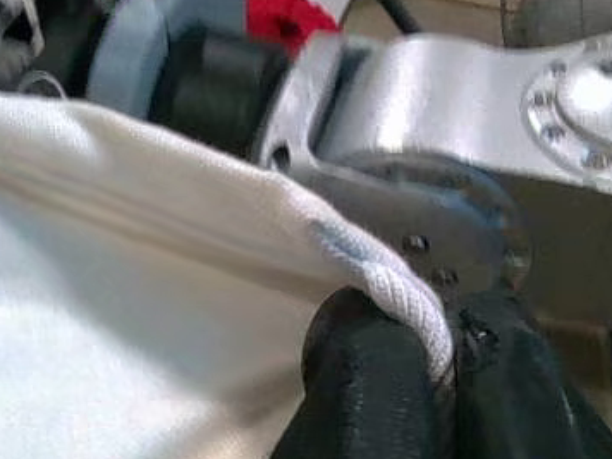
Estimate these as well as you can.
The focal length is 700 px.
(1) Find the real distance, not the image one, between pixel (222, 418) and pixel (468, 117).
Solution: 2.9 in
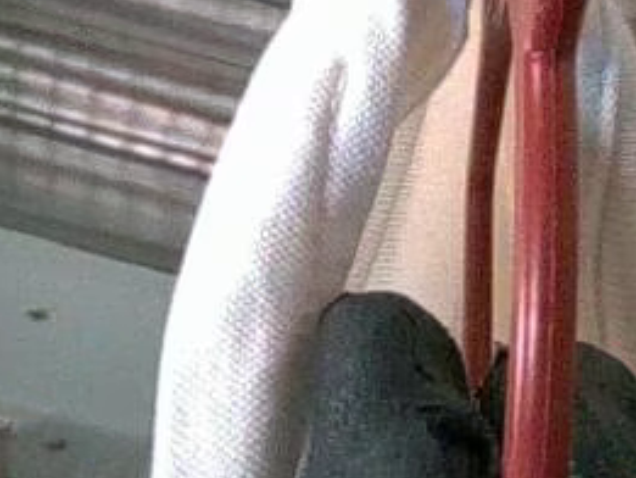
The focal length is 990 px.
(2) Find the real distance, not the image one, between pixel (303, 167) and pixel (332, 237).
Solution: 0.3 in
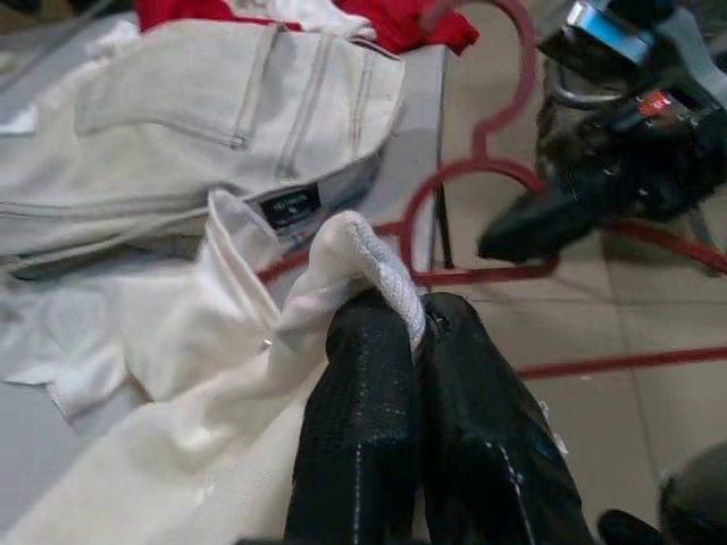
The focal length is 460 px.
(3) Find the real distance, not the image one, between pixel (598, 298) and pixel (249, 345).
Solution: 35.6 in
